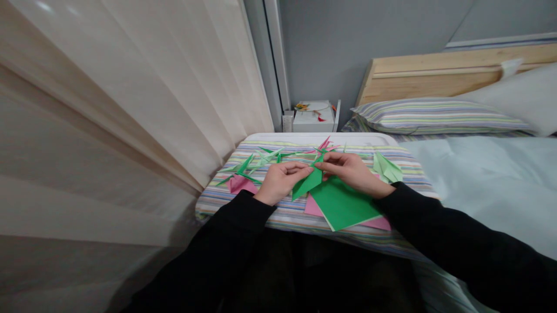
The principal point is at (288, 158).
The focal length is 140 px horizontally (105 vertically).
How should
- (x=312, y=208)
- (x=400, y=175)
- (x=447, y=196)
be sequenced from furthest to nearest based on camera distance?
(x=447, y=196)
(x=400, y=175)
(x=312, y=208)

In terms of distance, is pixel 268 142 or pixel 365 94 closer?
pixel 268 142

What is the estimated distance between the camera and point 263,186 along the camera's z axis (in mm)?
255

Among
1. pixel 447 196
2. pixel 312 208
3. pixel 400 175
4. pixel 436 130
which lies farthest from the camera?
pixel 436 130

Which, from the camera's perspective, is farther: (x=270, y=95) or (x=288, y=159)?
(x=270, y=95)

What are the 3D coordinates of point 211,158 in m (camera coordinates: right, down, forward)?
(-0.207, 0.000, 0.369)

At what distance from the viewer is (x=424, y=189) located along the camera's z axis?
0.927 feet

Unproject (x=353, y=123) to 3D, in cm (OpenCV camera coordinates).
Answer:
(52.8, -38.3, 112.9)

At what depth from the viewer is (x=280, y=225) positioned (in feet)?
0.906

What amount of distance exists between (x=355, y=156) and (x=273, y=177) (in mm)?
158

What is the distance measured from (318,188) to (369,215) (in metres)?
0.109

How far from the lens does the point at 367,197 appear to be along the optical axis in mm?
270

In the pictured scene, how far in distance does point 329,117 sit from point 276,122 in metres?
0.335

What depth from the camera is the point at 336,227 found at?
0.234m

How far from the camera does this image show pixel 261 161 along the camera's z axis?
0.354 metres

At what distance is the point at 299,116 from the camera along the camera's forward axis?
0.883m

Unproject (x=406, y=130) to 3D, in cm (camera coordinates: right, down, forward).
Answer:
(61.6, -19.4, 72.6)

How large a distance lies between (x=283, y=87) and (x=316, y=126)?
0.391 m

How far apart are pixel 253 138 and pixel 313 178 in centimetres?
31.1

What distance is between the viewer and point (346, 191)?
291 mm

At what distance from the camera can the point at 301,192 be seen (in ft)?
0.868

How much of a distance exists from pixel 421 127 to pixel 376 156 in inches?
23.24

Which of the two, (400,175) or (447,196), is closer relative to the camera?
(400,175)
